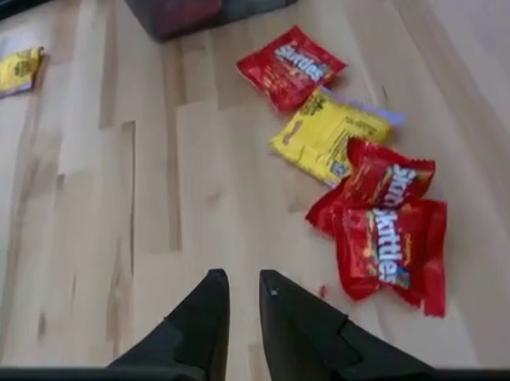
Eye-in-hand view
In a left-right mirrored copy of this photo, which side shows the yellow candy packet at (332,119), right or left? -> left
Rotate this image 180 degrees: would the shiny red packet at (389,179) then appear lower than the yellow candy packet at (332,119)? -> no
